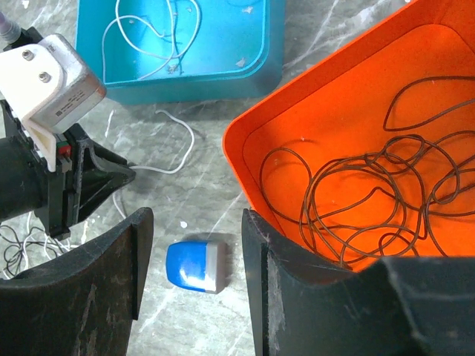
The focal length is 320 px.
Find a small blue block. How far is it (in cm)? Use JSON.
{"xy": [195, 257], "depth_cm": 28.1}
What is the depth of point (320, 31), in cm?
27.2
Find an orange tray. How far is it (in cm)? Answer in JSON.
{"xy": [444, 37], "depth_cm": 23.4}
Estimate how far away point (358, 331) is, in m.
0.041
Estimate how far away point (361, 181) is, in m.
0.250
